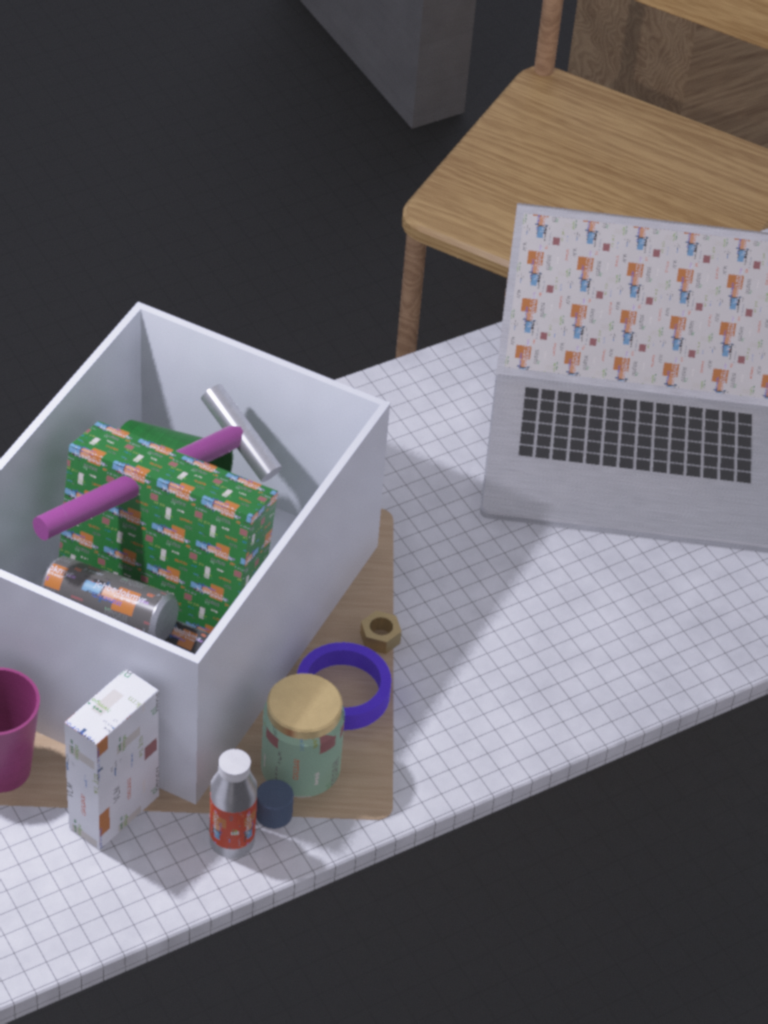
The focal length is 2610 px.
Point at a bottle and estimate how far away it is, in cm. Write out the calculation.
Location: (233, 806)
Opposite edges: (210, 802), (256, 804)
Apparent span = √((256 - 210)² + (804 - 802)²) = 46 px
Real span ≈ 4.4 cm
Depth = focal length · real span / apparent span = 2610 · 4.4 / 46 = 249.7 cm
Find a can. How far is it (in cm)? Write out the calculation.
Location: (113, 596)
Opposite edges: (50, 566), (175, 621)
Apparent span = √((175 - 50)² + (621 - 566)²) = 137 px
Real span ≈ 13.9 cm
Depth = focal length · real span / apparent span = 2610 · 13.9 / 137 = 264.8 cm
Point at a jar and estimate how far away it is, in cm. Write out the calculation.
Location: (303, 734)
Opposite edges: (297, 796), (307, 674)
Apparent span = √((307 - 297)² + (796 - 674)²) = 122 px
Real span ≈ 12.5 cm
Depth = focal length · real span / apparent span = 2610 · 12.5 / 122 = 267.4 cm
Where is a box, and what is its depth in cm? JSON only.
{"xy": [112, 758], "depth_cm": 247.2}
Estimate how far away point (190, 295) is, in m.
4.05
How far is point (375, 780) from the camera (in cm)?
263.1
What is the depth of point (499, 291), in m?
4.10
